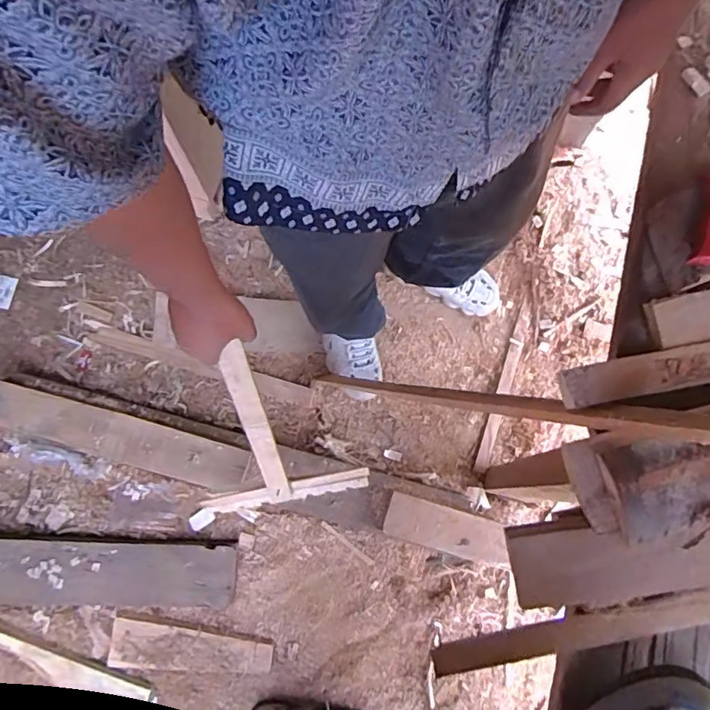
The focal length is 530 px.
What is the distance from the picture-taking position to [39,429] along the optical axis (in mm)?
1086

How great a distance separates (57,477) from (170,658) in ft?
1.500

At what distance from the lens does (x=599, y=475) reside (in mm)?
475

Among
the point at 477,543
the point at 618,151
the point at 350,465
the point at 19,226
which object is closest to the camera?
the point at 19,226

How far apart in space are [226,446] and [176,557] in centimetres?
24.5

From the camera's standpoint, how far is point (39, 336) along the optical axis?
1232 mm

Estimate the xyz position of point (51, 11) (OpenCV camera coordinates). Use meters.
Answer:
(-0.112, -0.127, 0.197)

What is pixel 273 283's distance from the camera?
49.88 inches

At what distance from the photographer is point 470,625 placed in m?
1.168

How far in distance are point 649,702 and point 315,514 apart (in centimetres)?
77.0

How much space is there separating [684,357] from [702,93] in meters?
0.311

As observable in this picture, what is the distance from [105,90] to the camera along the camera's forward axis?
0.260 meters

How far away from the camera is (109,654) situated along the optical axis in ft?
3.694

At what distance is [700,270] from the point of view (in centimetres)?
50.5

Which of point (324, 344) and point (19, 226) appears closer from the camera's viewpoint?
point (19, 226)

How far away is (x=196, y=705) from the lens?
110.5cm

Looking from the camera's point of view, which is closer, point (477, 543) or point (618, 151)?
point (477, 543)

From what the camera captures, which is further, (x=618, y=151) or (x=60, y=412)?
(x=618, y=151)

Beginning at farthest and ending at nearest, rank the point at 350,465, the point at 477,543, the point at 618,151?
the point at 618,151 → the point at 350,465 → the point at 477,543

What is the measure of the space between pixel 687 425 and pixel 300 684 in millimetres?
1023

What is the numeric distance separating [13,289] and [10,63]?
3.958 feet

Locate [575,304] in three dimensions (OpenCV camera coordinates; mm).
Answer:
(511, -117, 1236)

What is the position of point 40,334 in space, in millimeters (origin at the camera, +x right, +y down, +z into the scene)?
(-729, -48, 1234)
